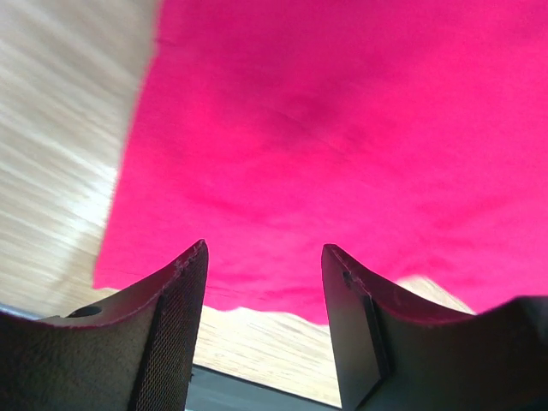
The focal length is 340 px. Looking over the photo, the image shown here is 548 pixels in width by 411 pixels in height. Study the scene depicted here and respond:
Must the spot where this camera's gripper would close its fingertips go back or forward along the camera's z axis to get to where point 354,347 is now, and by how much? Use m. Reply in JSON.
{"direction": "back", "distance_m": 0.055}

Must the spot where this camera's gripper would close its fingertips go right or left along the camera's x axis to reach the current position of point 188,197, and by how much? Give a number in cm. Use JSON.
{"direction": "left", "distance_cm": 4.3}

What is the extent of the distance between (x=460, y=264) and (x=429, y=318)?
7.89 inches

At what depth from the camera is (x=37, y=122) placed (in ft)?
0.490

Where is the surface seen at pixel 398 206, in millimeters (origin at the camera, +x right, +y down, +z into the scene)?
(72, 0, 194)

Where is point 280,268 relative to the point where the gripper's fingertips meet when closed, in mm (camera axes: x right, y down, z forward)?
(7, 23, 81)

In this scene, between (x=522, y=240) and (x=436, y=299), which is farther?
(x=436, y=299)

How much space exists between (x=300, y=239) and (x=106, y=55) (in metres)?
0.139

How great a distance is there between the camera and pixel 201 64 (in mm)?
135

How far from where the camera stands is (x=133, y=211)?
0.616ft

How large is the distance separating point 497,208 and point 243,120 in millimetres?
160

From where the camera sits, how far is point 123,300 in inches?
3.26

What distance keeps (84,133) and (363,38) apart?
5.08 inches

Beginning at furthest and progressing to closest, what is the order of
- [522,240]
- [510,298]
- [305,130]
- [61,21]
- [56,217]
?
[510,298] → [522,240] → [56,217] → [305,130] → [61,21]

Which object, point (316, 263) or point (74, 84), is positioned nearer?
point (74, 84)

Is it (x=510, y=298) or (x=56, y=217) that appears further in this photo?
(x=510, y=298)

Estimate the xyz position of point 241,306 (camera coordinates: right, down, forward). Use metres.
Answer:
(-0.026, 0.078, 0.264)

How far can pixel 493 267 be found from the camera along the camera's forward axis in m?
0.241

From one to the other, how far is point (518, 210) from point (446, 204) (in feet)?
0.156

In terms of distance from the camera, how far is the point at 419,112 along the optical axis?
153 mm

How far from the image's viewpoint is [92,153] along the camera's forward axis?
0.532 feet

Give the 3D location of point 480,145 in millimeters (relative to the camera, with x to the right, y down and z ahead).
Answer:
(104, -31, 167)

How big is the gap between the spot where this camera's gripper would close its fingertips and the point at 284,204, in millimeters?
45

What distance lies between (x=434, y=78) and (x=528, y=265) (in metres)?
0.181

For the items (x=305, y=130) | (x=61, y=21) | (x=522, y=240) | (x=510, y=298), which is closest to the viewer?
(x=61, y=21)

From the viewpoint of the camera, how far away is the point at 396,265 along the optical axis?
23.3cm

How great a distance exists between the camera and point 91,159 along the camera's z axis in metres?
0.164
